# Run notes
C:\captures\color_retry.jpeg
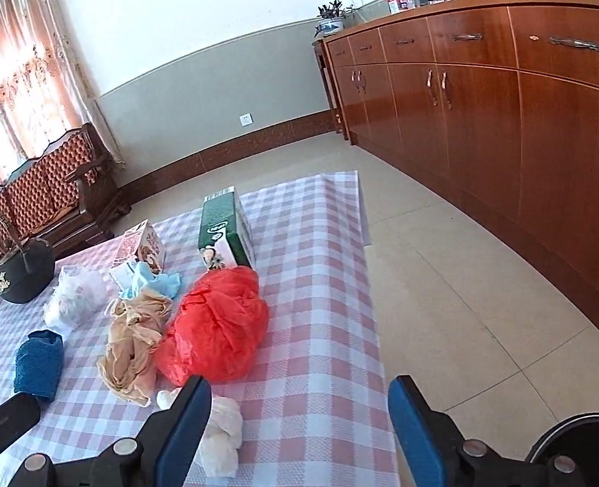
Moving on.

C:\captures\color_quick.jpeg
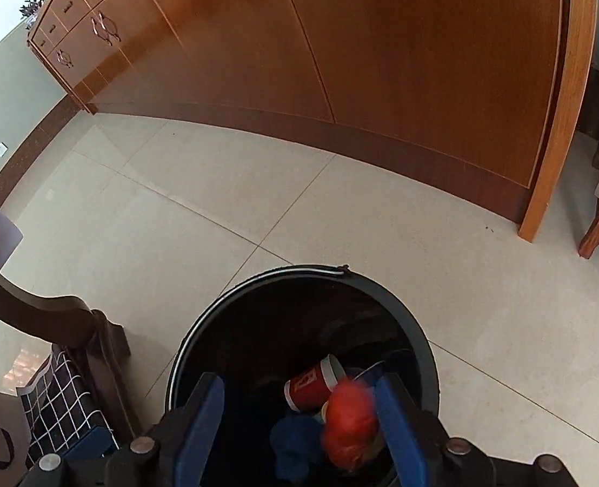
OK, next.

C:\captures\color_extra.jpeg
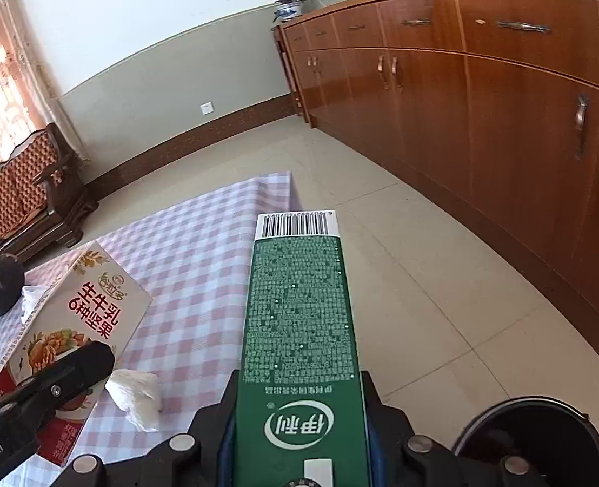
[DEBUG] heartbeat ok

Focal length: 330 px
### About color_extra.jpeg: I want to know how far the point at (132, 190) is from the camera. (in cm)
Relative to the camera, the point at (132, 190) sits at a depth of 232.7 centimeters.

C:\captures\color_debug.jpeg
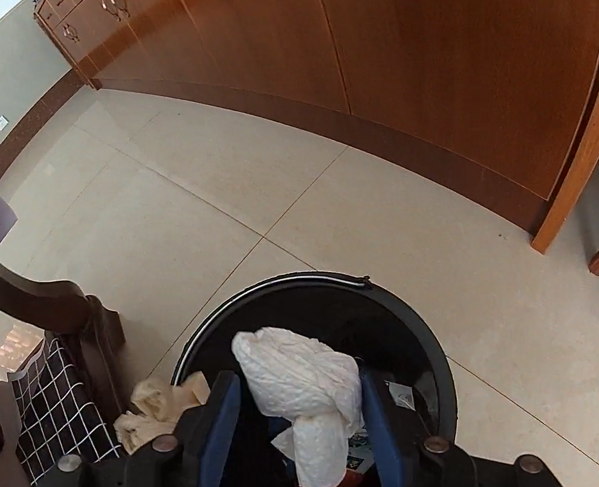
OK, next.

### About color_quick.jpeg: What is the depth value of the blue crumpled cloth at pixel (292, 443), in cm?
The camera sees the blue crumpled cloth at pixel (292, 443) at a depth of 34.3 centimeters.

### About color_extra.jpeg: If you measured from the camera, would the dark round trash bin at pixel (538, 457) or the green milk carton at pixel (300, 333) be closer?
Of the dark round trash bin at pixel (538, 457) and the green milk carton at pixel (300, 333), the lower depth value goes to the green milk carton.

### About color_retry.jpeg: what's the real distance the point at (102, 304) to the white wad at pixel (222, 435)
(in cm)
Going straight from the point at (102, 304) to the white wad at pixel (222, 435) covers 29.6 centimeters.

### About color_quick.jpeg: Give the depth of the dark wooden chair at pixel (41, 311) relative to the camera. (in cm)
The distance from the camera to the dark wooden chair at pixel (41, 311) comes out to 44.3 centimeters.

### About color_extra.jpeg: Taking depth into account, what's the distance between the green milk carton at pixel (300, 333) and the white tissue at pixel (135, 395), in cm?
The green milk carton at pixel (300, 333) and the white tissue at pixel (135, 395) sit about 17.1 centimeters from each other.

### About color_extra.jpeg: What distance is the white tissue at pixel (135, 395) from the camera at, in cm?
Relative to the camera, the white tissue at pixel (135, 395) sits at a depth of 20.0 centimeters.

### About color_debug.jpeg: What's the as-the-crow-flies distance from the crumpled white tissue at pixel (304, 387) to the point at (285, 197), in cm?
distance from the crumpled white tissue at pixel (304, 387) to the point at (285, 197) is roughly 59.7 centimeters

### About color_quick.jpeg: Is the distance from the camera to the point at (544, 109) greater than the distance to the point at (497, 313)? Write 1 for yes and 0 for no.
0

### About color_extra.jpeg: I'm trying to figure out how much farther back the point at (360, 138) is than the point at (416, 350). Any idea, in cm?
The point at (360, 138) is farther from the camera than the point at (416, 350) by 82.8 centimeters.

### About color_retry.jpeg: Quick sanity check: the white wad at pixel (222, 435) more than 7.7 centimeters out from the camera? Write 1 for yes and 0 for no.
1

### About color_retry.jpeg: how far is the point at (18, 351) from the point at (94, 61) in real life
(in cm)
The real-world distance between the point at (94, 61) and the point at (18, 351) is approximately 271.2 centimeters.

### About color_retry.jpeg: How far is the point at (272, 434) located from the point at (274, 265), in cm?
Straight-line distance, the point at (272, 434) to the point at (274, 265): 17.1 centimeters.

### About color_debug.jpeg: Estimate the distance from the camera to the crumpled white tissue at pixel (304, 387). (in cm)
Along the camera's viewing axis, the crumpled white tissue at pixel (304, 387) is 9.2 centimeters out.

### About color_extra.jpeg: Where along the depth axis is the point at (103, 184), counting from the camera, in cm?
As far as I can tell, the point at (103, 184) is 243.0 centimeters from the camera.

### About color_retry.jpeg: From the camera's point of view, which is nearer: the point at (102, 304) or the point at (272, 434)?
From the camera's viewpoint, the closer of the point at (102, 304) and the point at (272, 434) is the point at (272, 434).

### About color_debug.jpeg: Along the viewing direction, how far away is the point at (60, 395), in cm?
The camera sees the point at (60, 395) at a depth of 42.5 centimeters.

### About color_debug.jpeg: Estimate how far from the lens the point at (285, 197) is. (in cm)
As far as I can tell, the point at (285, 197) is 67.3 centimeters from the camera.

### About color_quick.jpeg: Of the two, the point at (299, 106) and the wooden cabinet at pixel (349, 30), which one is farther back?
Out of the point at (299, 106) and the wooden cabinet at pixel (349, 30), the one further from the camera is the point at (299, 106).

